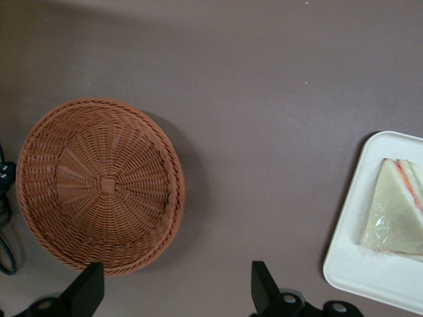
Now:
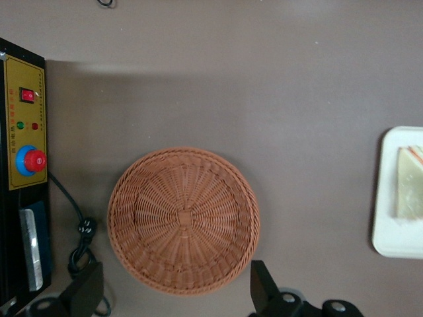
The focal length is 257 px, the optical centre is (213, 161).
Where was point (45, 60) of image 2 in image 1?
out of view
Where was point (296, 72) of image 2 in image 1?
[273, 37]
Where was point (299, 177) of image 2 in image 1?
[251, 168]
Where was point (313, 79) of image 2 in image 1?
[293, 50]
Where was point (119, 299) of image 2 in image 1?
[28, 258]
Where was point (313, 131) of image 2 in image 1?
[279, 115]
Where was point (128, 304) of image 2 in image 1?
[36, 267]
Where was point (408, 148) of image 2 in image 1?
[395, 161]
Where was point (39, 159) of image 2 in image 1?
out of view
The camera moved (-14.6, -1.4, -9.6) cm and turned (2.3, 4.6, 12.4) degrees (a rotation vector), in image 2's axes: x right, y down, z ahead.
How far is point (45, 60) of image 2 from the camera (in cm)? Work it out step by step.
In image 1: out of view, so can't triangulate
Estimated depth ≈ 53.1 cm
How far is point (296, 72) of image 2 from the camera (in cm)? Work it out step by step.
In image 1: (273, 37)
Lens distortion: small
Without the rotation = (273, 37) rotated by (-2.3, -4.6, -12.4) degrees = (225, 43)
Shift in x = 225 - 296 = -71 px
Pixels from centre = 225 - 213 = 12 px
Depth = (focal length * move right - pixels from centre * move ahead) / shift = (257 * (-14.6) - 12 * (-9.6)) / (-71) = (-3752.2 - (-115.2)) / (-71) = -3637 / (-71) = 51.2 cm
